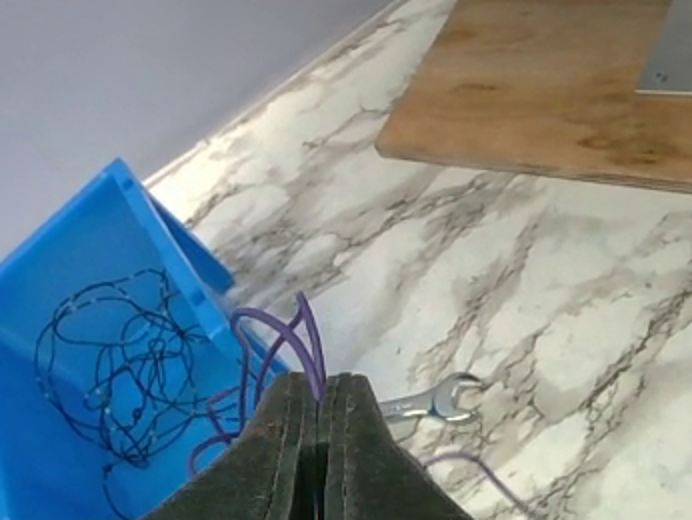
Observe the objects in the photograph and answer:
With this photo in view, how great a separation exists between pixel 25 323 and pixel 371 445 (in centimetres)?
48.1

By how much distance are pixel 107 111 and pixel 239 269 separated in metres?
0.20

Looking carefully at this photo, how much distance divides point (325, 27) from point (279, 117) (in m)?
0.09

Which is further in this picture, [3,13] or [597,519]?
[3,13]

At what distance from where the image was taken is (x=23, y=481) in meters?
0.41

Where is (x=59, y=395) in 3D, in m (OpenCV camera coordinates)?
(-0.192, 0.090, 0.522)

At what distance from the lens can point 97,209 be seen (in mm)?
522

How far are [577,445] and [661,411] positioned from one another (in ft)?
0.14

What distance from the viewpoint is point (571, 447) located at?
0.39 m

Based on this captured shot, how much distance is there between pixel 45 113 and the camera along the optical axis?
0.65 m

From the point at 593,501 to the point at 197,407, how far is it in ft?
0.84

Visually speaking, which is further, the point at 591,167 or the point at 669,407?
the point at 591,167

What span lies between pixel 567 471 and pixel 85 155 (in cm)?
49.5

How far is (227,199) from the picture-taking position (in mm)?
632

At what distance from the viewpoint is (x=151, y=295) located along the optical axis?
0.56 metres

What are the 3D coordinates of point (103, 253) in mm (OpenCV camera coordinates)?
(-165, -4, 536)

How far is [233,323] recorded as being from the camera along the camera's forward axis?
1.265 feet

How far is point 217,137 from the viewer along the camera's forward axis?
2.270ft

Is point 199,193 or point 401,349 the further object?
point 199,193

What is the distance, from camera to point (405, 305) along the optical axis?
48.6cm

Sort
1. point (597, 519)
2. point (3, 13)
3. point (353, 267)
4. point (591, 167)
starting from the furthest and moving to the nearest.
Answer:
point (3, 13)
point (353, 267)
point (591, 167)
point (597, 519)

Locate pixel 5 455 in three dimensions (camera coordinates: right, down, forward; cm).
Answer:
(-18.2, 10.4, 41.4)

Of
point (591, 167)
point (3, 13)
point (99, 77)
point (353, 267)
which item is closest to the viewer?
point (591, 167)
